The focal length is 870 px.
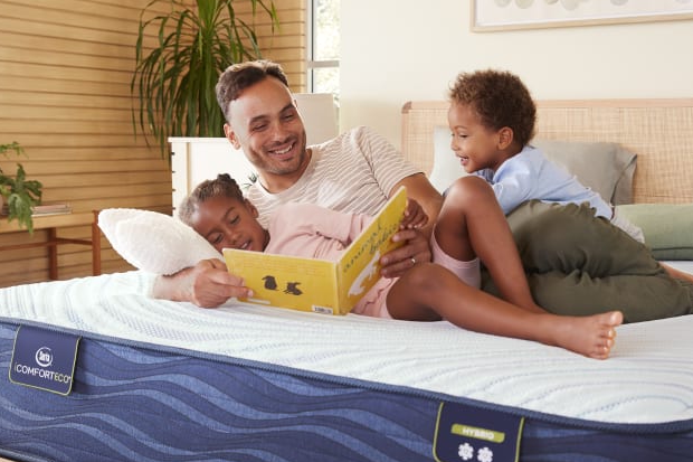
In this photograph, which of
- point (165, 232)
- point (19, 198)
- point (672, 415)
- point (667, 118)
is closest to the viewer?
point (672, 415)

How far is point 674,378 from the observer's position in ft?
3.82

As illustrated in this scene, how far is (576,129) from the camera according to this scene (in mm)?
3312

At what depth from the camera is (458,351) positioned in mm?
1328

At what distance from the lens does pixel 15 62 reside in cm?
500

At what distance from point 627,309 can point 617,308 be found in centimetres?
3

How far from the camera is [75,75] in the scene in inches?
209

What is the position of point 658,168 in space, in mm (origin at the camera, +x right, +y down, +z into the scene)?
(1146, -229, 3170)

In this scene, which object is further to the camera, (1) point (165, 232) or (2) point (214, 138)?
(2) point (214, 138)

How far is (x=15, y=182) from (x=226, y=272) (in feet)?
11.0

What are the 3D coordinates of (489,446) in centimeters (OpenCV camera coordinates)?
(19, 29, 116)

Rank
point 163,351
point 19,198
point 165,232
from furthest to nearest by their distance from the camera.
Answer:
point 19,198
point 165,232
point 163,351

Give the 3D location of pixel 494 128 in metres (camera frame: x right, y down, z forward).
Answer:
(0.35, -0.24, 2.04)

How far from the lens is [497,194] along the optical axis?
6.08ft

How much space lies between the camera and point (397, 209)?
1.61 meters

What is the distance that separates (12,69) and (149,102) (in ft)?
2.57

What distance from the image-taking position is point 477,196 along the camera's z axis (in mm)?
1649

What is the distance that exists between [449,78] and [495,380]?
2611 millimetres

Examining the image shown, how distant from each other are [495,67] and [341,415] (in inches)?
98.2

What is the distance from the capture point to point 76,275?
217 inches

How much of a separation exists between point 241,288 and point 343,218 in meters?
0.37

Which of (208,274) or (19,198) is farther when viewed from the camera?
(19,198)

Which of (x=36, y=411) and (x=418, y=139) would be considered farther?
(x=418, y=139)
